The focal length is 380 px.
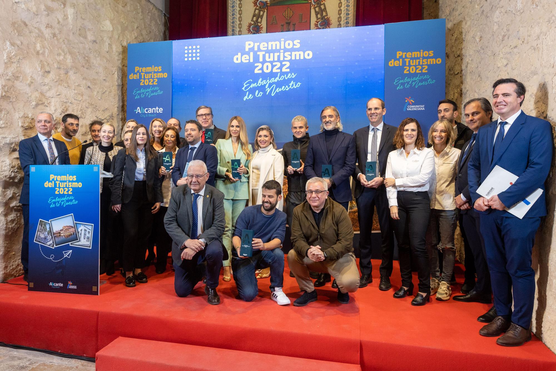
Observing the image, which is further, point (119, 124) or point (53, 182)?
point (119, 124)

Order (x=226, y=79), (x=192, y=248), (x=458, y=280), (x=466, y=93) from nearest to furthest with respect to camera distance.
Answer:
1. (x=192, y=248)
2. (x=458, y=280)
3. (x=466, y=93)
4. (x=226, y=79)

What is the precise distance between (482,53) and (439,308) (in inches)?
105

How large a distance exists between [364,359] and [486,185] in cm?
139

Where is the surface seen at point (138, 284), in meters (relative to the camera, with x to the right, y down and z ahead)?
(-1.29, 0.91, 3.46)

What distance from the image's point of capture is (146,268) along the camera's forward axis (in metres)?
3.98

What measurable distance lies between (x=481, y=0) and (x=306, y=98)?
2.26 m

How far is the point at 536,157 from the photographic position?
2.33m

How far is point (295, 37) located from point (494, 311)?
4024mm

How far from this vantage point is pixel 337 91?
16.6 feet

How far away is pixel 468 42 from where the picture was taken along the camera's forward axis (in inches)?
173

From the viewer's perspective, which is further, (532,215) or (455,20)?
(455,20)

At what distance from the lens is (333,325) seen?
8.38 ft

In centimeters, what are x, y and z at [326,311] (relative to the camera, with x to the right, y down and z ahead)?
(36, 94, 280)

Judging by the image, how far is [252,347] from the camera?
2.50m

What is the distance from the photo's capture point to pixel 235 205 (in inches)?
149

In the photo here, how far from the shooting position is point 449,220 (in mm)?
3162

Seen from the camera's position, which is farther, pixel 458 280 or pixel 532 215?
pixel 458 280

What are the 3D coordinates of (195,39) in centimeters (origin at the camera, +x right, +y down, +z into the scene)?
(-120, -211, 541)

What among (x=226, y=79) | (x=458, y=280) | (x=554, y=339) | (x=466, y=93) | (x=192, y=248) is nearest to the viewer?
(x=554, y=339)

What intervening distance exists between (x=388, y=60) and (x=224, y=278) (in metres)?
3.40

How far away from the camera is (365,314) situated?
109 inches

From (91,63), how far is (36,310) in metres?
3.49
